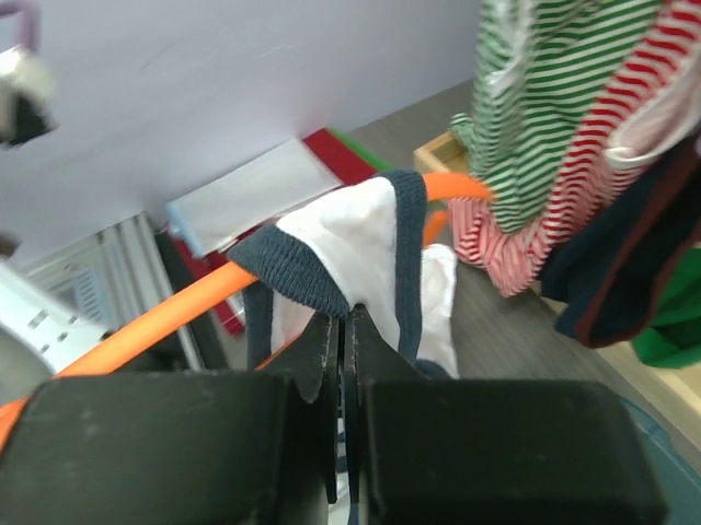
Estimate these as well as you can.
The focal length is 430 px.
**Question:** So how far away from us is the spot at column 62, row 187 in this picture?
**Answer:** 0.595 meters

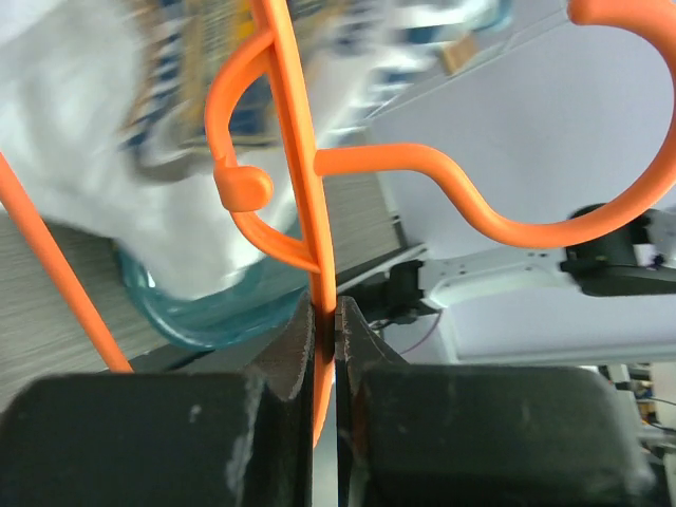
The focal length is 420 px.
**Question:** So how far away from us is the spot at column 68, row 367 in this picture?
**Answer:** 0.368 meters

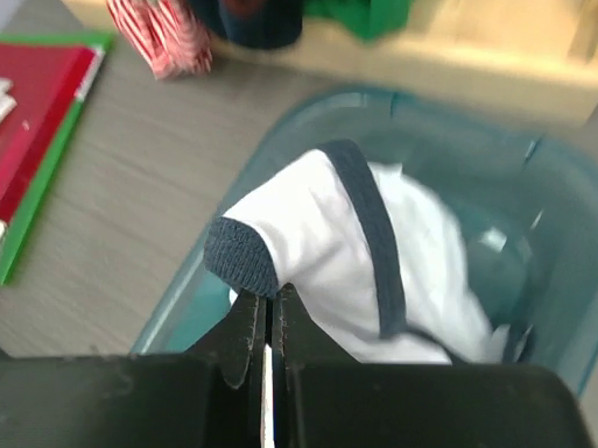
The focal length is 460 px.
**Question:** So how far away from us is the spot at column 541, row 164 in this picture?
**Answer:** 0.298 meters

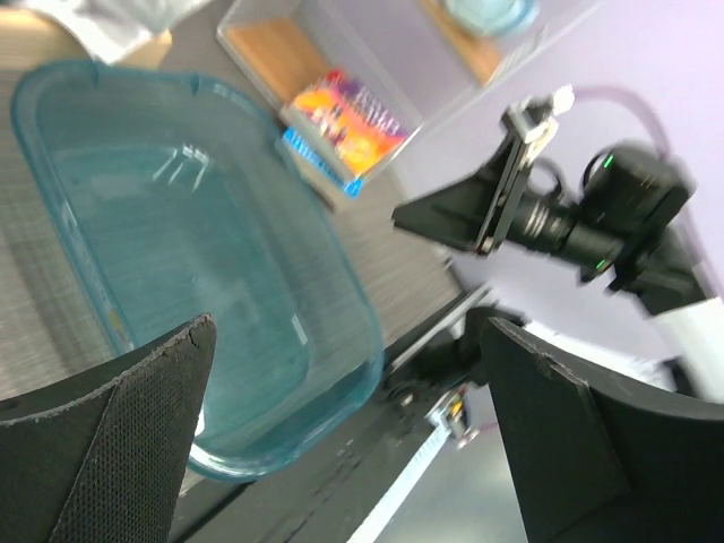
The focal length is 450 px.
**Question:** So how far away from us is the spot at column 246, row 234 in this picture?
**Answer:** 0.506 meters

